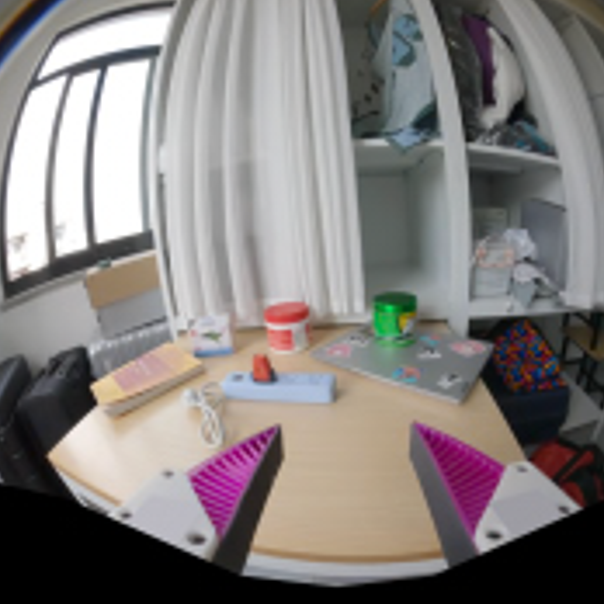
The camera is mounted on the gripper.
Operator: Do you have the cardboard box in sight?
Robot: Yes
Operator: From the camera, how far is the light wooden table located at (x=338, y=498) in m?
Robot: That's 0.271 m.
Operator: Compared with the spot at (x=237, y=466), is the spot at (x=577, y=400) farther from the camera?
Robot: Yes
